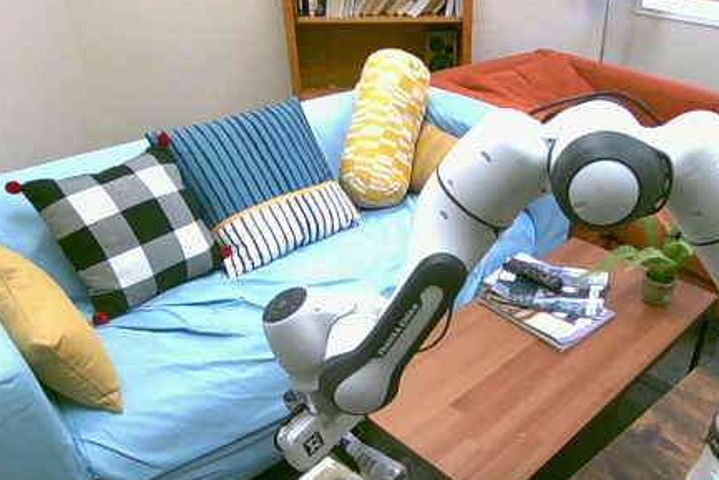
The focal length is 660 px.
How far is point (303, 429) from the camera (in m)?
0.94
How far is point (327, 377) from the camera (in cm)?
81.7
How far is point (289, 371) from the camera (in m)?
0.90
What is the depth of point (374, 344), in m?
0.79
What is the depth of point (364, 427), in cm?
105.2
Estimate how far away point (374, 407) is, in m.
0.83
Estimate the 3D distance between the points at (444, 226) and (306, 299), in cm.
22.8
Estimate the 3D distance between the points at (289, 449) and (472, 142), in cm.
50.6
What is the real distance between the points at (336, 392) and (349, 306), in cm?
12.6
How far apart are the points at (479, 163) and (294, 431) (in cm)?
46.9
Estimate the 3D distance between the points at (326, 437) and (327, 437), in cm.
0.3
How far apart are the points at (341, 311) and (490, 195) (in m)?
0.27
